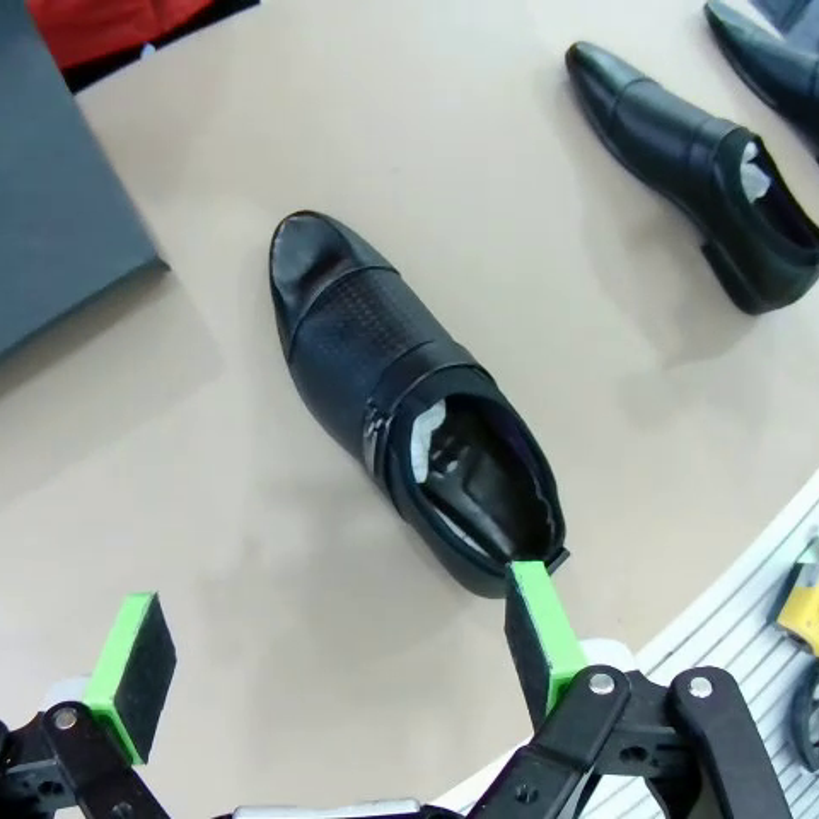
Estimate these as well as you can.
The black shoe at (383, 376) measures 3.3 in across.
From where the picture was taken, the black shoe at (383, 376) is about 12.8 in away.
